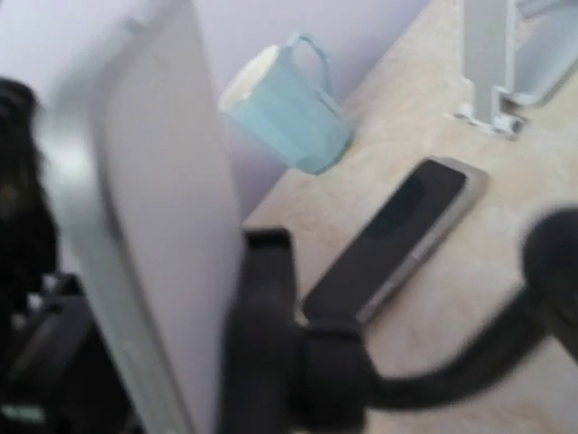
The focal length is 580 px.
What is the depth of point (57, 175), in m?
0.061
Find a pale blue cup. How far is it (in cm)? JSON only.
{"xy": [295, 117], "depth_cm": 51.0}
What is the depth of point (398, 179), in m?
0.448
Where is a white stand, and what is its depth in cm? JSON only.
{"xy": [506, 73], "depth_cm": 34.8}
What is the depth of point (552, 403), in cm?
24.1
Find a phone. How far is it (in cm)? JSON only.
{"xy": [443, 188], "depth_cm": 37.4}
